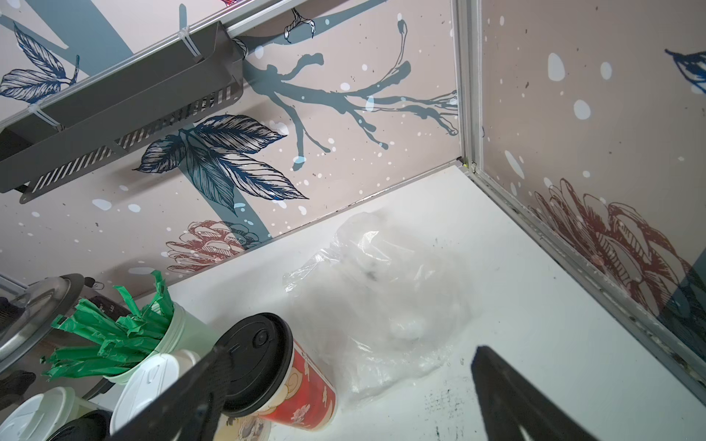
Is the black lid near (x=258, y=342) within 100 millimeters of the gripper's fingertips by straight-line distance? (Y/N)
N
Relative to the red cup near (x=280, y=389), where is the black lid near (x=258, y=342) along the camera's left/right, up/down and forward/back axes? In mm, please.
25 millimeters to the left; 36 millimeters up; 12 millimeters forward
